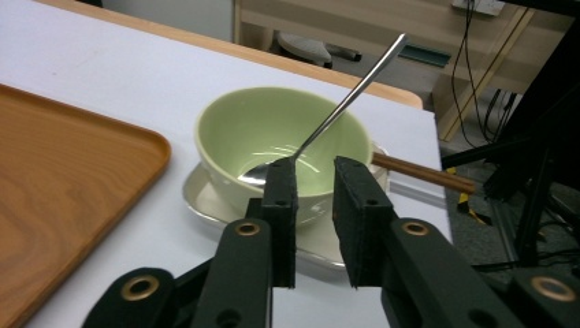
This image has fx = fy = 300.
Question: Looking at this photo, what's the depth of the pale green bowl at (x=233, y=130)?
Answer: About 0.238 meters

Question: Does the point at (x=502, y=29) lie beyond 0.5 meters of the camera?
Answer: Yes

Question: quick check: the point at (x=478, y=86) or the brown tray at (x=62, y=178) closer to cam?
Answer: The brown tray at (x=62, y=178)

